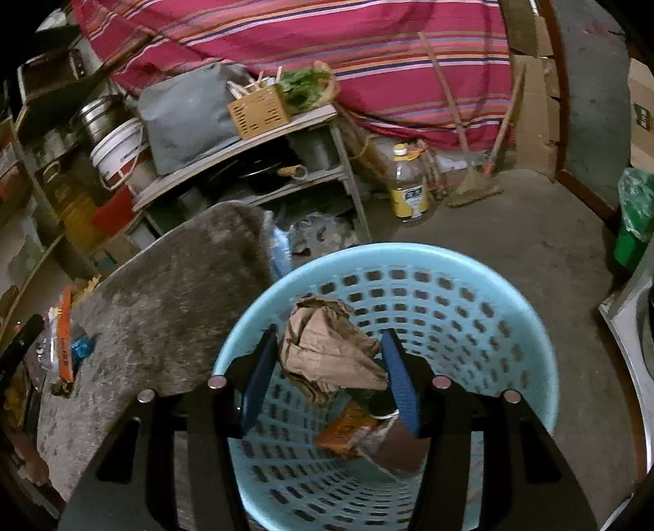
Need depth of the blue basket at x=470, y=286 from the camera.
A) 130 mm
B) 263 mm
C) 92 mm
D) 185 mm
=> D
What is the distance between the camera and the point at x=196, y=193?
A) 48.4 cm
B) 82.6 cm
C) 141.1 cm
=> B
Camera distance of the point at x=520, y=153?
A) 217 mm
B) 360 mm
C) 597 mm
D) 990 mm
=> D
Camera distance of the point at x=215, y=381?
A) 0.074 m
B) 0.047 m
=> A
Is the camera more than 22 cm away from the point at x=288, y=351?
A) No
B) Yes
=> A
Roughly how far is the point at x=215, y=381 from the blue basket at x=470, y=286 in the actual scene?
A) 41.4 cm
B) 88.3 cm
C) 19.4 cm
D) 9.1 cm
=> C
